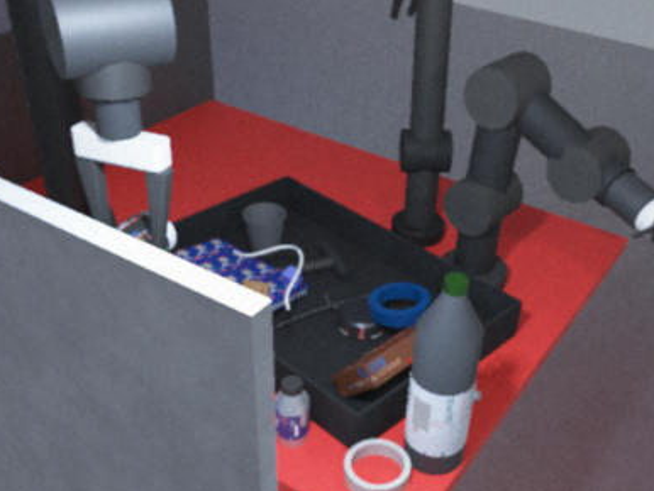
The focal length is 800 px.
Input: Please estimate how far the bottle @ (443, 380) lies from the can @ (358, 320).
Output: Roughly 0.35 m.
Input: Is pixel (283, 420) nearer to the point the photo was taken from than the can @ (358, 320)? Answer yes or no.
Output: Yes.
Input: What is the distance between the camera and the bottle @ (443, 380)?
Output: Roughly 1.00 m.
Input: Out of pixel (332, 429) and pixel (317, 298), which is closer in?
Output: Pixel (332, 429).
Input: Compute the depth of pixel (465, 358) in camera coordinates.
Output: Roughly 0.99 m.
Input: Check whether the distance from the camera to pixel (304, 275) is below 1 m. Answer yes or no.
Output: No.
Input: Calculate the distance from pixel (224, 214) to pixel (332, 429).
Output: Roughly 0.59 m.
